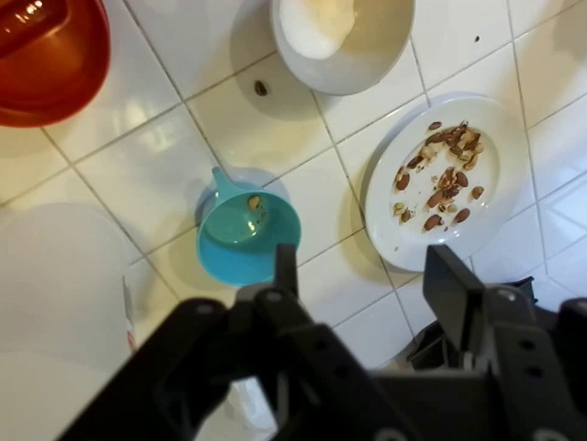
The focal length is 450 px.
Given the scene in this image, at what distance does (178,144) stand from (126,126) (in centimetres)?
4.7

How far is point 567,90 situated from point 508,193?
13.3 cm

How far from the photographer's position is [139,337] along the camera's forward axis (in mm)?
483

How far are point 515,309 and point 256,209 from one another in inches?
13.70

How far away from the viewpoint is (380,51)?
396 millimetres

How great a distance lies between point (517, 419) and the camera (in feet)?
0.242

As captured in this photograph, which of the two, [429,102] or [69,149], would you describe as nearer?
[69,149]

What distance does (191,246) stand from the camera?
0.458 metres

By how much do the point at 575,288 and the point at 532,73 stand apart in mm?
379

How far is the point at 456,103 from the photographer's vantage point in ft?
1.557

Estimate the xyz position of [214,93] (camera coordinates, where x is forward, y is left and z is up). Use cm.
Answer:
(39.9, 7.1, 11.3)

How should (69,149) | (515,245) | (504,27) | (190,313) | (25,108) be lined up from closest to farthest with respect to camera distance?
(190,313), (25,108), (69,149), (504,27), (515,245)

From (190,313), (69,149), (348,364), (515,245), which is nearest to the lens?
(348,364)

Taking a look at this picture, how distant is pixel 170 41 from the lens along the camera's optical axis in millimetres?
370

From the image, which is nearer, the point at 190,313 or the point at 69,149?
the point at 190,313

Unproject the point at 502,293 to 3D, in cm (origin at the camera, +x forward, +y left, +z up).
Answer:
(12.6, -5.8, -2.0)

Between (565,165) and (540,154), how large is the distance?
0.167 feet

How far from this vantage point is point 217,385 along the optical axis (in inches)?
4.56

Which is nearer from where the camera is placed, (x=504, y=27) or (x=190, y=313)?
(x=190, y=313)

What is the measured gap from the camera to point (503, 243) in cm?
61.2

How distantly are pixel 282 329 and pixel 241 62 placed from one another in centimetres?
33.8

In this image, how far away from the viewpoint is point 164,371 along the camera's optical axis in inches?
3.64

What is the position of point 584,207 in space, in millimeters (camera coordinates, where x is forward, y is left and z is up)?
(633, -405, 17)
